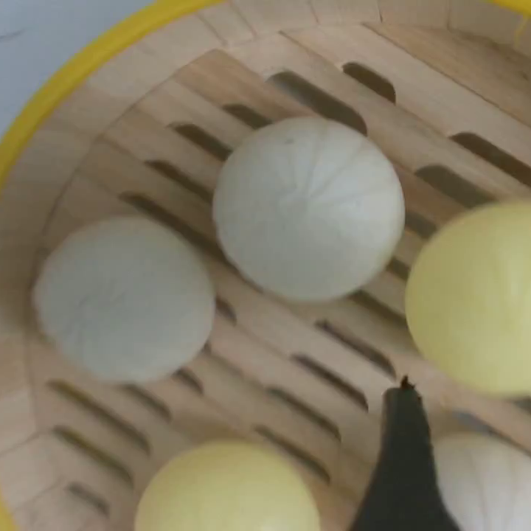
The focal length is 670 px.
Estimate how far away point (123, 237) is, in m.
0.19
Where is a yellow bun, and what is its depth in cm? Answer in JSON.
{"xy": [227, 487], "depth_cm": 19.2}
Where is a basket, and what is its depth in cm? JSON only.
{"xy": [499, 104], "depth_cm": 18.7}
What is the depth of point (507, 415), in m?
0.20
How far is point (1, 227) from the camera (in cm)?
19.5
